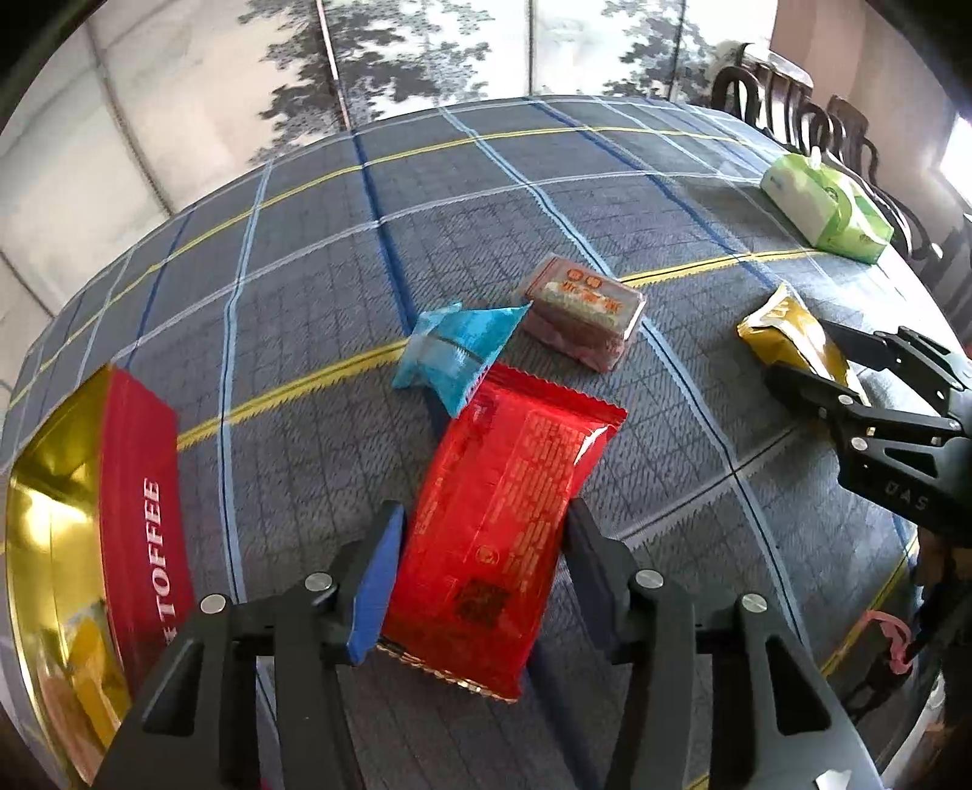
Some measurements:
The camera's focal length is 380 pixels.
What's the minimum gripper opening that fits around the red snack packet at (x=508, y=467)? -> 4.6 cm
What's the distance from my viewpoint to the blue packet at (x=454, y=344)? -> 12.4 cm
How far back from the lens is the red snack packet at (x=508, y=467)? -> 11.8 cm
